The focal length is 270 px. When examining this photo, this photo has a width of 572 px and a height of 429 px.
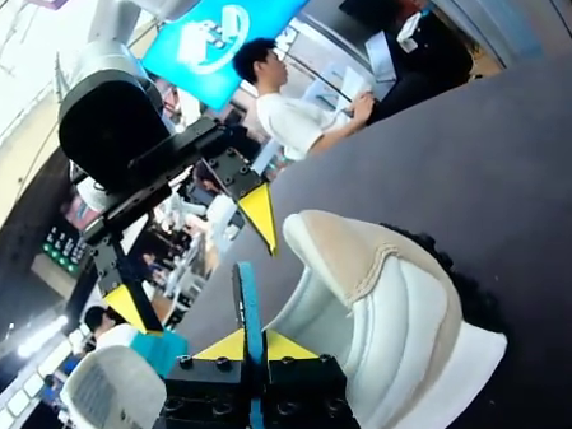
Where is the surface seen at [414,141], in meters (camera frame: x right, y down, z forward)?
(0.164, -0.092, 0.305)

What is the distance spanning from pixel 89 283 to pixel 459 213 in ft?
23.549

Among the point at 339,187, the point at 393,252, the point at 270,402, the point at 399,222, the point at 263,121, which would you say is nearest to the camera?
the point at 270,402

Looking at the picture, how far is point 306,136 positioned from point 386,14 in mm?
1366

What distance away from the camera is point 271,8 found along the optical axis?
1256mm

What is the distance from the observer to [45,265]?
446.4cm

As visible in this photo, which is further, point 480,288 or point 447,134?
point 447,134

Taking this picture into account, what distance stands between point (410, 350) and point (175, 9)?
47.6 centimetres

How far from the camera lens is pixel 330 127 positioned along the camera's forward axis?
1.152m

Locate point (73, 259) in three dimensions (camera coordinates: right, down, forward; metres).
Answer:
(-5.097, 1.031, 4.955)

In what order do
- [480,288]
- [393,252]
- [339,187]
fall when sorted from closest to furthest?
[393,252]
[480,288]
[339,187]

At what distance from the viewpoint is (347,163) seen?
46.9 centimetres

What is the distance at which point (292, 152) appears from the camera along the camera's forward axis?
1191 mm

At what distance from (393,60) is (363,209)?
1015mm

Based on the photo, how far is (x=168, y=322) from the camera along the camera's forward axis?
5.867 ft

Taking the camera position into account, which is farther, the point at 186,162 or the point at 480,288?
the point at 186,162

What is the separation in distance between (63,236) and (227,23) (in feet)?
20.804

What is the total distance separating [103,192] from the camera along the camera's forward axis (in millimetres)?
176

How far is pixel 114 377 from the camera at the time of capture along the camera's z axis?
94 millimetres

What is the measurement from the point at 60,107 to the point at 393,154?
364mm

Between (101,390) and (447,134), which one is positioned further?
(447,134)

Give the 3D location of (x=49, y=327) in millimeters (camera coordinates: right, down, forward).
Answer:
(-5485, 2633, 4049)

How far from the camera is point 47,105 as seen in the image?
11.932ft
